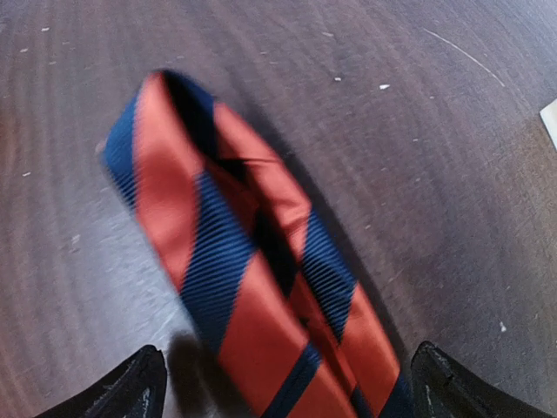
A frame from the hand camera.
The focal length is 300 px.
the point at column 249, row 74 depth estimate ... 123 millimetres
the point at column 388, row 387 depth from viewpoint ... 82 millimetres
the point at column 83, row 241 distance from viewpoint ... 109 millimetres
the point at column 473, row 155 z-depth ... 114 millimetres
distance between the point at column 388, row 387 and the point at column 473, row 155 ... 103 millimetres
